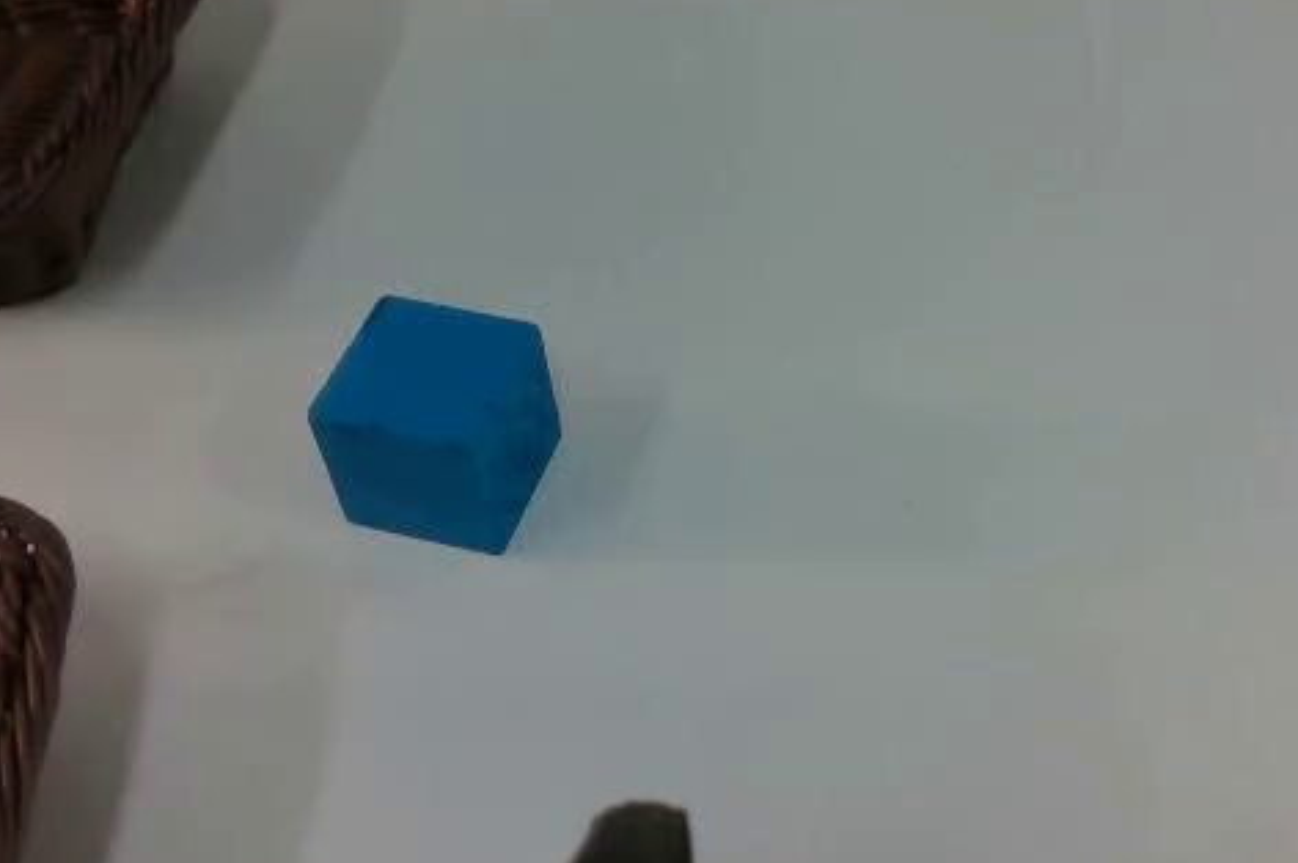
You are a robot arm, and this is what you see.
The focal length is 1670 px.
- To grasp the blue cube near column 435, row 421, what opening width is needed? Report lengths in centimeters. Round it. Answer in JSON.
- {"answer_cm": 7}
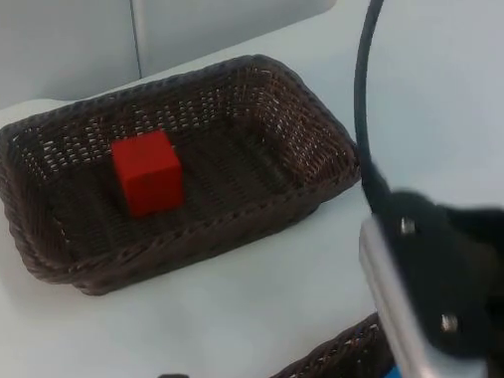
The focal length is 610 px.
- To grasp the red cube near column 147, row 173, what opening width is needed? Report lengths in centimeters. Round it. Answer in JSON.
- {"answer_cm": 5}
